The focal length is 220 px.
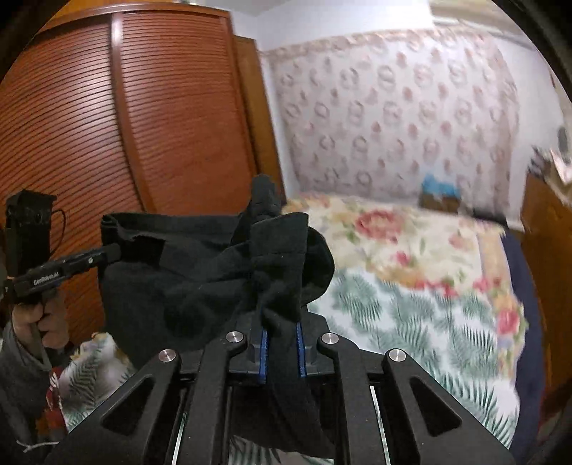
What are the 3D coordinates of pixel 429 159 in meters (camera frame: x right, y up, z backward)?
(1.211, 0.631, -1.399)

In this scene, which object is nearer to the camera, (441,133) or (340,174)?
(441,133)

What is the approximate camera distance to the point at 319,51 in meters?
1.41

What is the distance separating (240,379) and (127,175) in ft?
3.15

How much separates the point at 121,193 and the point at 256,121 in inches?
34.67

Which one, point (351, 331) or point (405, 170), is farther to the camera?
point (405, 170)

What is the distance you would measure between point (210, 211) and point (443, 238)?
3.832 ft

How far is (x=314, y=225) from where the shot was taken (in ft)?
3.80

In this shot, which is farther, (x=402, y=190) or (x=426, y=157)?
(x=402, y=190)

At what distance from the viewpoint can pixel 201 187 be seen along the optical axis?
3.374ft

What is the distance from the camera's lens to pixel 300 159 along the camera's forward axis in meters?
2.10

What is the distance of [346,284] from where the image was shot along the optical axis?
70.3 cm

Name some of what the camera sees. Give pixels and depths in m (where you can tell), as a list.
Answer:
- ribbed reddish-brown wardrobe (125,118): 0.638 m
- black garment (200,272)
- bed (411,286): 0.646 m

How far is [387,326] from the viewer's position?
1.722 feet

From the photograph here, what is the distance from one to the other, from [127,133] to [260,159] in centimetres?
81.3

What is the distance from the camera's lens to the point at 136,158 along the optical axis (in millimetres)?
725

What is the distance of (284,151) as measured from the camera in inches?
84.55

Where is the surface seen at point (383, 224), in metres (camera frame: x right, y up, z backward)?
(0.535, 0.070, -1.043)
